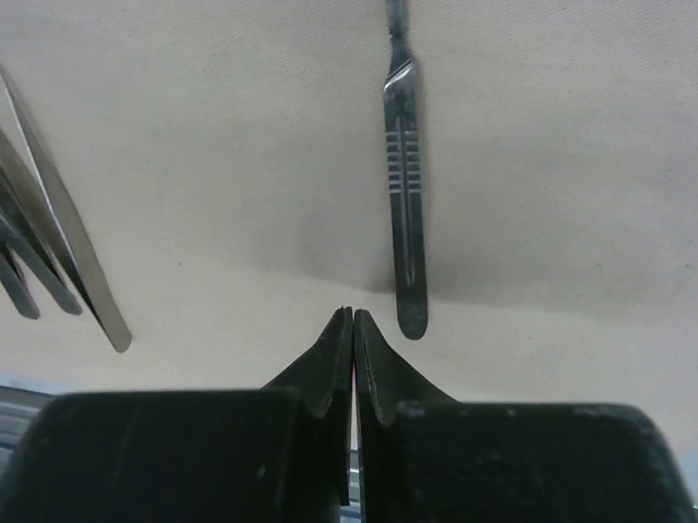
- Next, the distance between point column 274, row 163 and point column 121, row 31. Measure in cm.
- Around 5 centimetres.
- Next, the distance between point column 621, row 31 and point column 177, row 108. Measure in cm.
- Around 12 centimetres.
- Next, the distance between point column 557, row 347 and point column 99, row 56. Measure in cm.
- Around 18 centimetres.
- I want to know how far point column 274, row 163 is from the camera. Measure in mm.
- About 132 millimetres.
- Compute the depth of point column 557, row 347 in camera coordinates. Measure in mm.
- About 162 millimetres.
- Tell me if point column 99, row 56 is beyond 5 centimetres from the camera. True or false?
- true
